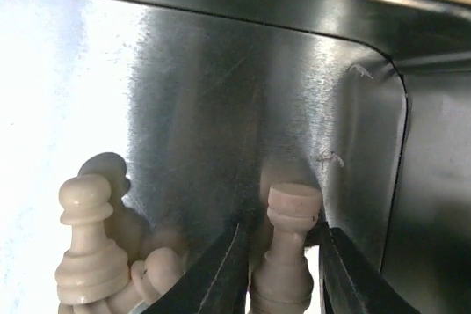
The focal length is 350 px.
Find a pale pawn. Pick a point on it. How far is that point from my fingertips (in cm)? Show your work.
Where the fingertips would meet: pixel (284, 245), depth ~ 9.6 cm
Pale pawn: pixel (92, 271), depth ~ 7.9 cm
Ahead = object depth - fingertip depth = 7.9 - 9.6 = -1.7 cm
Right of the fingertips ~ -4.5 cm
Down from the fingertips ~ 0.1 cm
Total distance = sqrt(ahead**2 + right**2 + down**2) = sqrt((-1.7)**2 + (-4.5)**2 + 0.1**2) = 4.8 cm
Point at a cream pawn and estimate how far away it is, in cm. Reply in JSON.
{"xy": [155, 275], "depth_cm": 8.2}
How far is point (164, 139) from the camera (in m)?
0.09
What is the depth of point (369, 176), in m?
0.10
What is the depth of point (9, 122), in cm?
8.4
